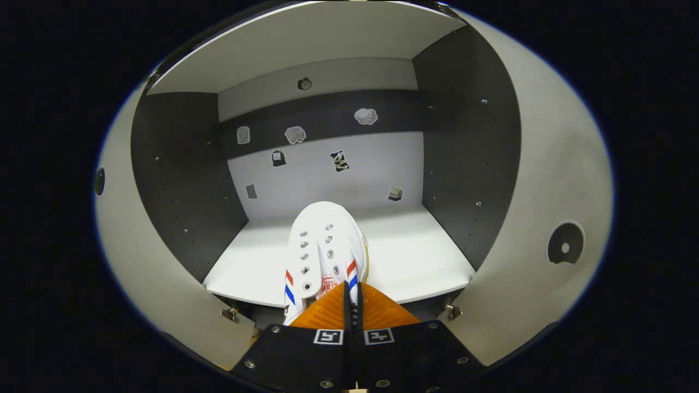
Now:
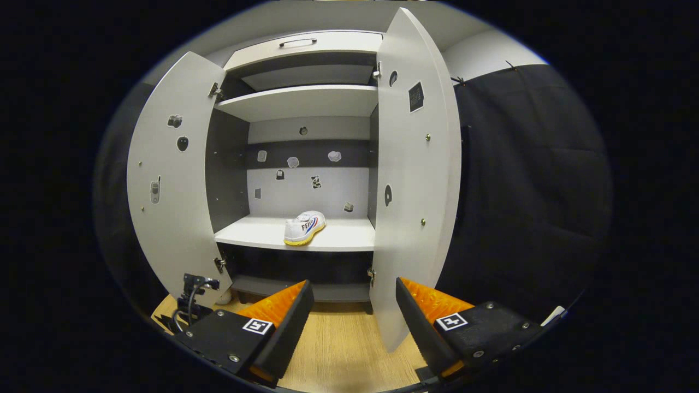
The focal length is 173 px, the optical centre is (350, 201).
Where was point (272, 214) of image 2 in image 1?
[280, 217]
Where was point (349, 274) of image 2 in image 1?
hidden
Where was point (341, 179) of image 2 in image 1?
[379, 152]
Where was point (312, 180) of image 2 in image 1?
[333, 159]
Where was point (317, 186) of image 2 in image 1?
[342, 168]
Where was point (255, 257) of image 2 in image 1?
hidden
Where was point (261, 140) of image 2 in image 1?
[239, 112]
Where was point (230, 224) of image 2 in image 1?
[222, 254]
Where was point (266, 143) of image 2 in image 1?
[247, 114]
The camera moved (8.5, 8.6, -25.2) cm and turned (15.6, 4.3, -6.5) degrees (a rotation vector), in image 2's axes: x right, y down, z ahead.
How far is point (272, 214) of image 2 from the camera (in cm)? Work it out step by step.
In image 1: (280, 217)
Lens distortion: small
Without the rotation = (280, 217) rotated by (-15.6, -4.3, 6.5) degrees = (255, 259)
Disparity in y = 259 − 214 = 45 px
Pixels from centre = 259 − 201 = 58 px
Depth = (focal length × move down − pixels from centre × move ahead) / disparity = (173 × 8.6 − 58 × (-25.2)) / 45 = (1487.8 − (-1461.6)) / 45 = 2949.4 / 45 = 65.5 cm
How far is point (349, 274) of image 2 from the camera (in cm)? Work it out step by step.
In image 1: hidden, so can't triangulate
Depth ≈ 56.3 cm
